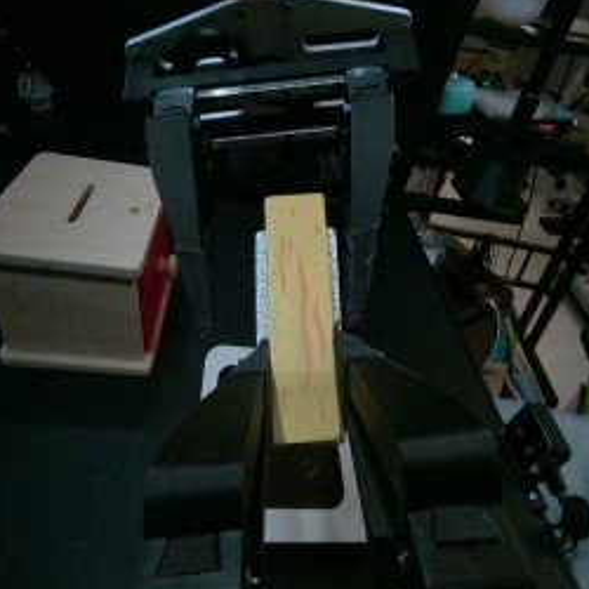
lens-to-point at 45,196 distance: 13.8 inches
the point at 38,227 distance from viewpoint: 12.8 inches
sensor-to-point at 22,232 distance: 12.5 inches
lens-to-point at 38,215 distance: 13.1 inches
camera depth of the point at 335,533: 10.9 inches
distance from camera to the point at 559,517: 13.5 inches
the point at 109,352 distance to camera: 14.2 inches
